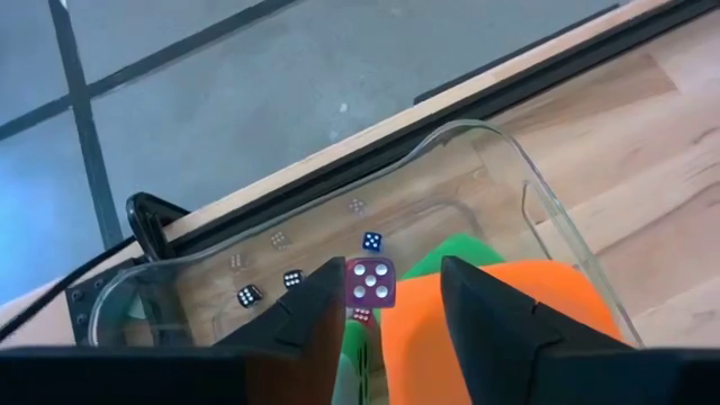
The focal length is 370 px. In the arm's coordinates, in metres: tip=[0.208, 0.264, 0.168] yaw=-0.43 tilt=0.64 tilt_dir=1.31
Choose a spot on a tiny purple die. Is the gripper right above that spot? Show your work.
Tiny purple die: at (368, 293)
Spot straight below the gripper: (397, 269)
Error right in the picture ≈ -0.008 m
Error up in the picture ≈ -0.007 m
Picture right, in the arm's axes = (cos(yaw), sin(yaw)) = (cos(-0.43), sin(-0.43)) = (0.909, -0.417)
Picture up, in the arm's axes = (-sin(yaw), cos(yaw)) = (0.417, 0.909)
Move = error right × picture right + error up × picture up = -0.008 × (0.909, -0.417) + (-0.007) × (0.417, 0.909) = (-0.010, -0.003) m
Target = tip + move = (0.208, 0.264) + (-0.010, -0.003) = (0.198, 0.261) m
Distance to move = √((-0.010)² + (-0.003)²) = 0.010 m
Lined up (within 0.02 m)? 0.010 < 0.02, so yes
